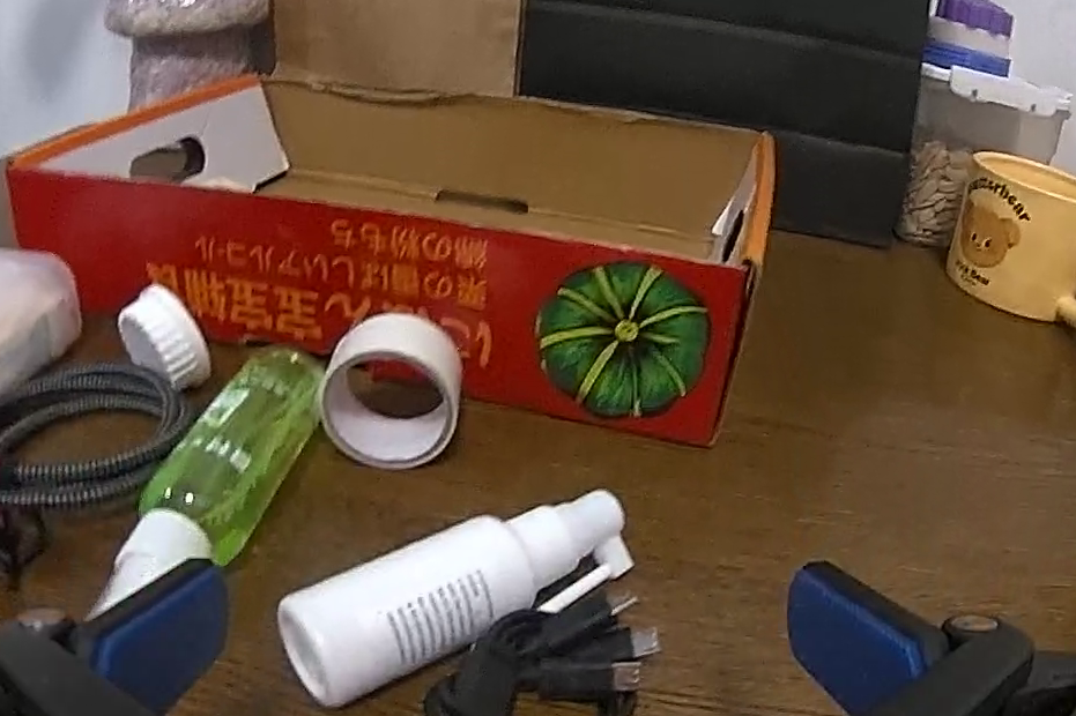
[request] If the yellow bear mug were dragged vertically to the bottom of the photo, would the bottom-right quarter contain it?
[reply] Yes.
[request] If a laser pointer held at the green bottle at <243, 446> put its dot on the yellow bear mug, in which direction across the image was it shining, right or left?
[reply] Right.
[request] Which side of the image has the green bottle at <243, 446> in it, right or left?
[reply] Left.
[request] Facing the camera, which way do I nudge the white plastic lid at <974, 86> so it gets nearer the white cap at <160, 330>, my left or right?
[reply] Right.
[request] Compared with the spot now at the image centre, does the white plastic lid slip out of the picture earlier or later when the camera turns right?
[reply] Later.
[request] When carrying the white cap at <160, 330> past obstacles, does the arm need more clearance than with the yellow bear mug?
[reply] No.
